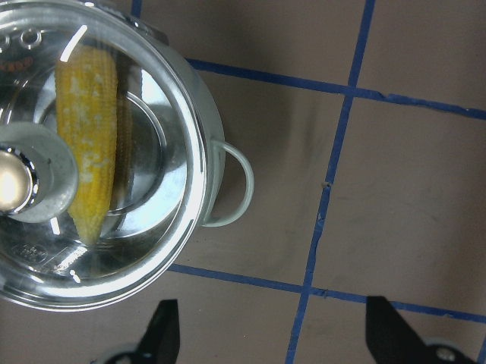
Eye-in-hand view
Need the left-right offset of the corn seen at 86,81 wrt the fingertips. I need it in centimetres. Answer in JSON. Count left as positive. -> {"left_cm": 15}
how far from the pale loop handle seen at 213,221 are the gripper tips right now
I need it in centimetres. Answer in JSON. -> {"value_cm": 13}
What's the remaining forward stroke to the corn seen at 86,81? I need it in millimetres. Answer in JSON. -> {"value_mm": 151}
